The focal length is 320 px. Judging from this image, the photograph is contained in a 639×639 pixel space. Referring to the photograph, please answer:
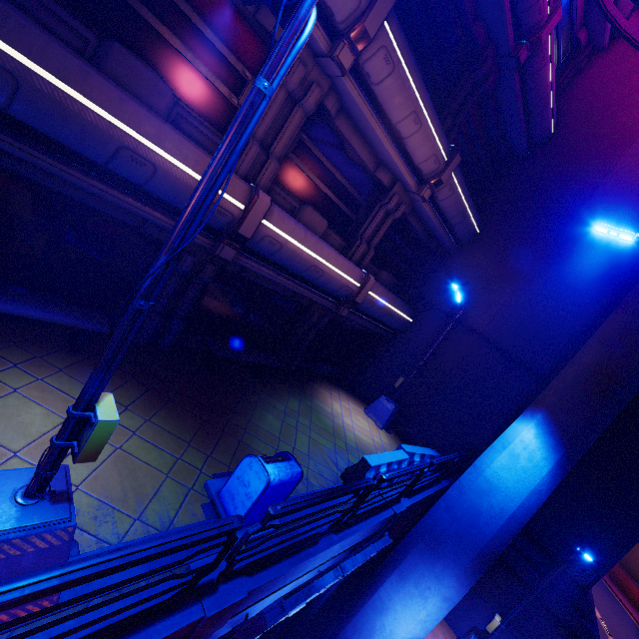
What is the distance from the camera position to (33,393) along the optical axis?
505cm

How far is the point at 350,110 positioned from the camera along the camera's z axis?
8023 mm

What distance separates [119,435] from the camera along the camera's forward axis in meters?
5.32

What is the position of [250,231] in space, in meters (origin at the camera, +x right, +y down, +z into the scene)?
(-1.54, -1.96, 7.09)

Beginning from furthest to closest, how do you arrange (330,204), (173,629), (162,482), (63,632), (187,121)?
(330,204)
(187,121)
(162,482)
(173,629)
(63,632)

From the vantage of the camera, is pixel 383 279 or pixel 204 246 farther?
pixel 383 279

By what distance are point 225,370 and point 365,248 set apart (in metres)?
6.16

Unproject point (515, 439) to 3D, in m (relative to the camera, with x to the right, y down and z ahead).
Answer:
(5.14, 3.15, 8.38)

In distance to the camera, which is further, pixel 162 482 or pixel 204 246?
pixel 204 246

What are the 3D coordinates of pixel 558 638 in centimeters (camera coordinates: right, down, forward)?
(767, 1023, 1025)

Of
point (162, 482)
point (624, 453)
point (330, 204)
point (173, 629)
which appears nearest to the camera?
point (173, 629)

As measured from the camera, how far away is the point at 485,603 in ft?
37.8

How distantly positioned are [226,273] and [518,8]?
10908mm

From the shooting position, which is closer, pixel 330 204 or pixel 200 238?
pixel 200 238

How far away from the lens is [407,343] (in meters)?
14.4

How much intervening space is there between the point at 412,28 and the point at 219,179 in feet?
30.7

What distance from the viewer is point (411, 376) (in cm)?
1306

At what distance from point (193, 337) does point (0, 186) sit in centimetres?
495

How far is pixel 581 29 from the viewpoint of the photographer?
12250 millimetres

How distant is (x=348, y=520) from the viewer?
20.2 ft

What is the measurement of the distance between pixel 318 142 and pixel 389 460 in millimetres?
8680

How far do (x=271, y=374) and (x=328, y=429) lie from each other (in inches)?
107

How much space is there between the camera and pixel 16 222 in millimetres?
5773
